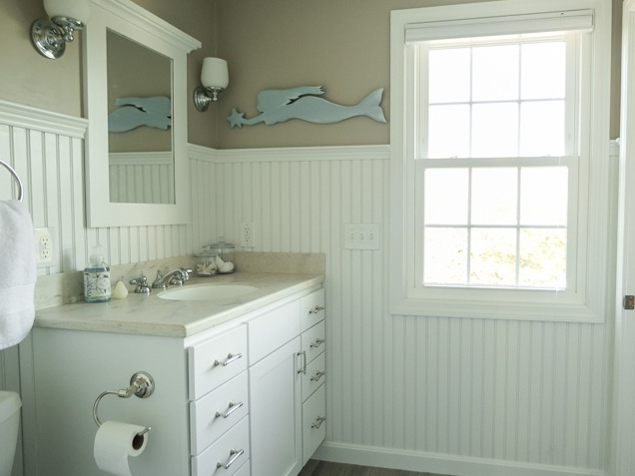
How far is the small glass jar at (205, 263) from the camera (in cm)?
233.2
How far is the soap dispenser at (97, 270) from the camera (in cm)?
168.5
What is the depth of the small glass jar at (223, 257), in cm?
243.2
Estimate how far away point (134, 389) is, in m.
1.38
